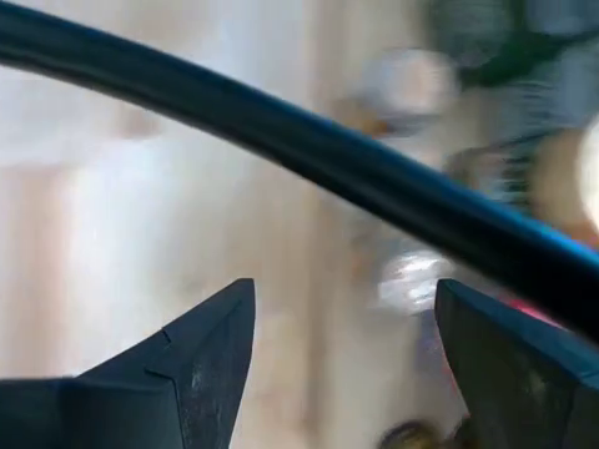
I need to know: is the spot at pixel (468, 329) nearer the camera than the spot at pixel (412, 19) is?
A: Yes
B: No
A: Yes
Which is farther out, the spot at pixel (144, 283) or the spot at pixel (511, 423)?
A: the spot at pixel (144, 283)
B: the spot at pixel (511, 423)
A: the spot at pixel (144, 283)
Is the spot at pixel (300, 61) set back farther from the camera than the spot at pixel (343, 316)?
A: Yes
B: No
A: Yes
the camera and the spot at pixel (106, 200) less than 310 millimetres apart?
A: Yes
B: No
A: Yes
